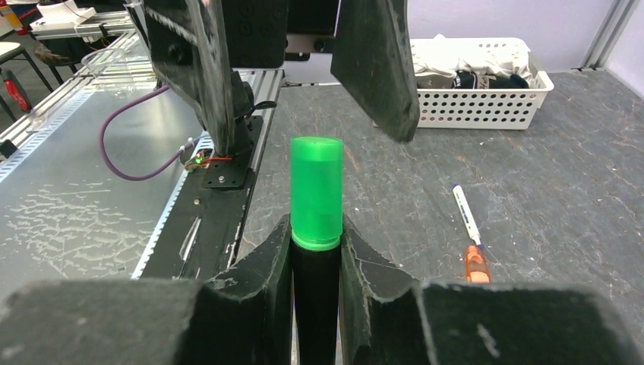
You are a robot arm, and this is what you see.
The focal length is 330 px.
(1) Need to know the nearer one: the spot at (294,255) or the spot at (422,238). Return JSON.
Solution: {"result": "spot at (294,255)"}
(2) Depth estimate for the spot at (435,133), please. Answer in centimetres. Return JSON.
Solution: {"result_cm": 58}
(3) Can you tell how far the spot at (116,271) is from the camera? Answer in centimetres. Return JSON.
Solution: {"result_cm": 43}
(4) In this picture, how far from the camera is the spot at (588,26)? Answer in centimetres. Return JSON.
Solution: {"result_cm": 71}
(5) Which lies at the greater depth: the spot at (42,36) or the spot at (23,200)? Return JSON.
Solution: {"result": "spot at (42,36)"}
